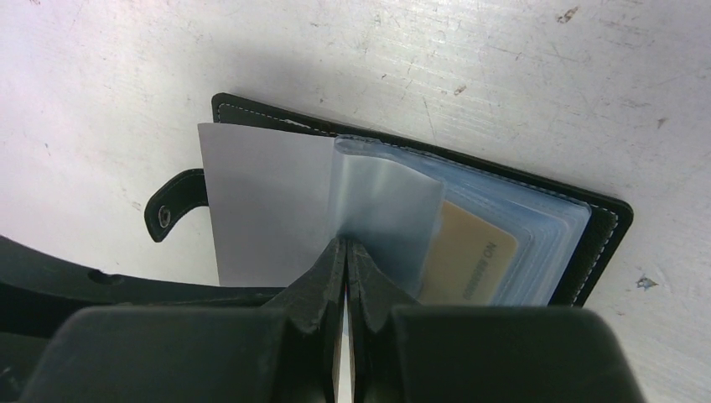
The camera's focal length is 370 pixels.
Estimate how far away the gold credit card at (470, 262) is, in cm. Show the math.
Real size ≈ 2.7 cm
Edge pixels: (428, 250), (505, 273)
Size in the image = √((505 − 428)² + (273 − 250)²) = 80 px
Depth = focal length × real size / size in the image = 370 × 2.7 / 80 = 12.5 cm
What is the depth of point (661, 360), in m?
0.123
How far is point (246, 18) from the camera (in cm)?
14.0
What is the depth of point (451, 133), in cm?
12.4
